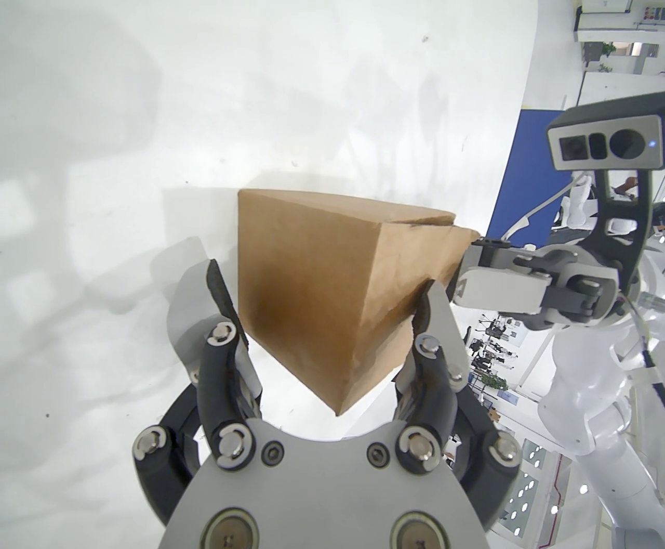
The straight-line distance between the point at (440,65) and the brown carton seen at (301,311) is 10 inches.
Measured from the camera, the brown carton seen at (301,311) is 4 inches away.
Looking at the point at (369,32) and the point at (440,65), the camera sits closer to the point at (369,32).
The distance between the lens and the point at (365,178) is 7 inches.
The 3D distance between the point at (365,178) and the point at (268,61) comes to 4 inches.
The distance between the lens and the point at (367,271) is 3 inches.
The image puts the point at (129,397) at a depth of 5 inches.
